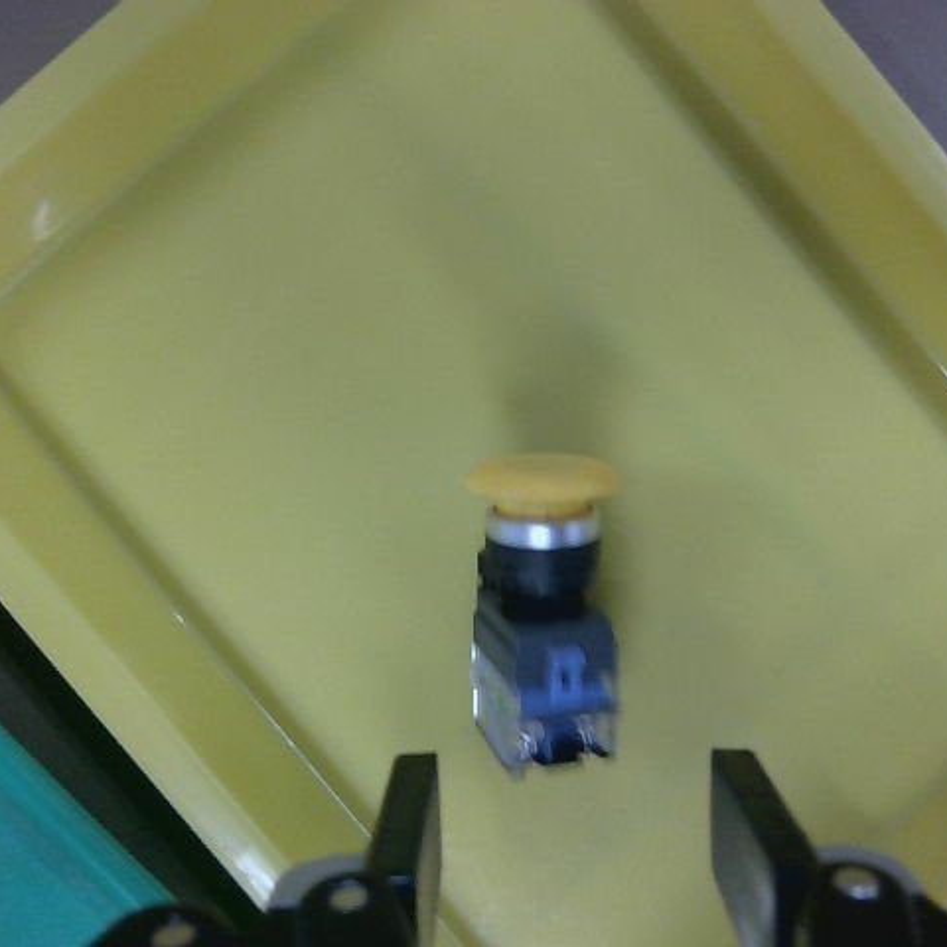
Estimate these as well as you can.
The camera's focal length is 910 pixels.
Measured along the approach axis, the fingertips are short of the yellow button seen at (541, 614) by 76 mm.
